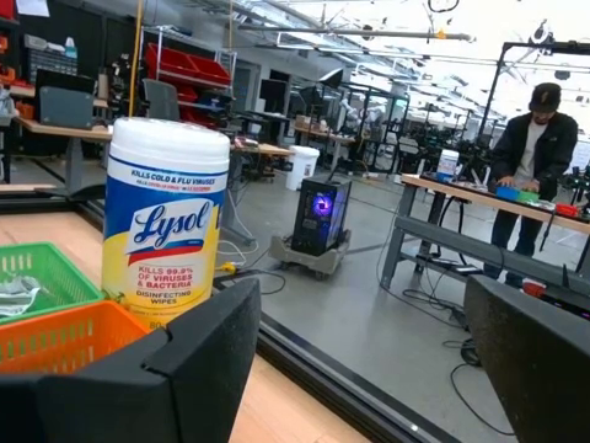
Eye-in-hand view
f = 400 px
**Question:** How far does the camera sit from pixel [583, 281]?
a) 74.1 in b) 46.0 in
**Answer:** a)

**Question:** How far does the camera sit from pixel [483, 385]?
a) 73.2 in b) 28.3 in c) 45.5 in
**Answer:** a)

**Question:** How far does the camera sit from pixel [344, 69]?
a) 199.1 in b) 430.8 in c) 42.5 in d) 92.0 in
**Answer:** a)

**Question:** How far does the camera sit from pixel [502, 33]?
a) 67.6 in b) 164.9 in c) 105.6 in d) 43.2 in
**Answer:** b)

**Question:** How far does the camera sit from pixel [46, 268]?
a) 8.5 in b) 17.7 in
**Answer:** b)

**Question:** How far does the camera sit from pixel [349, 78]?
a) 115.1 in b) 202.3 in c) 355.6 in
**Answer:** b)

